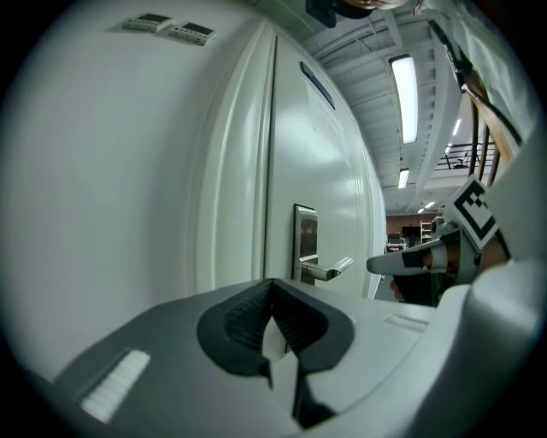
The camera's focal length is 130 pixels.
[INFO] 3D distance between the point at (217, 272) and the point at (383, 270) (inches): 7.6
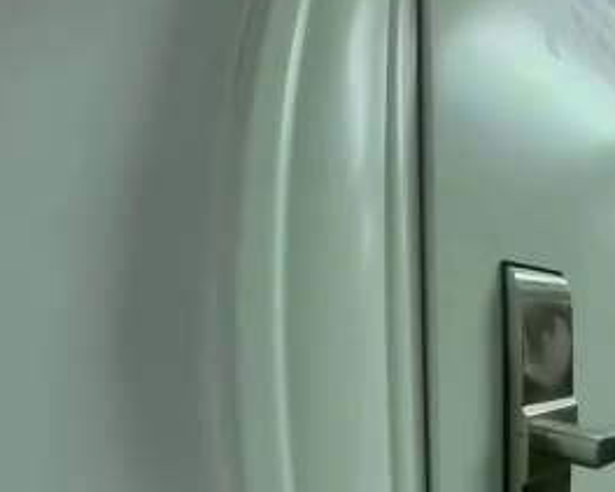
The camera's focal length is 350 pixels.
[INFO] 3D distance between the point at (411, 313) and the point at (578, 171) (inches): 9.1
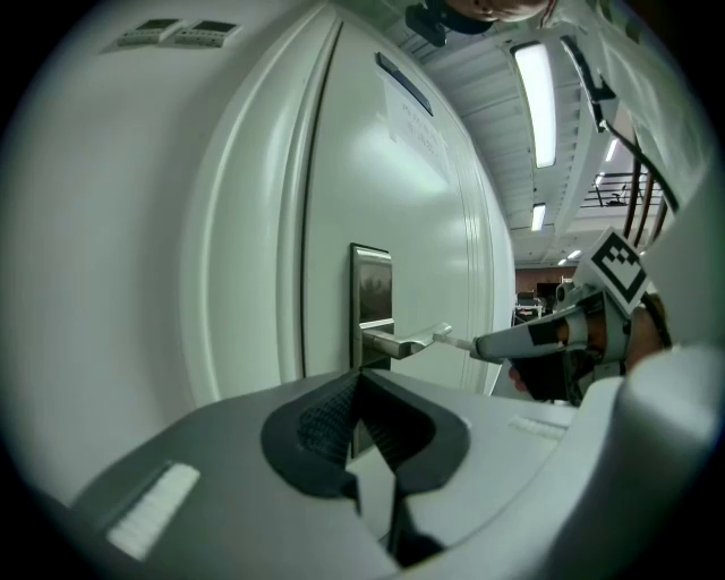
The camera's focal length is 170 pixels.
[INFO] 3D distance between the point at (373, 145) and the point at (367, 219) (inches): 5.7
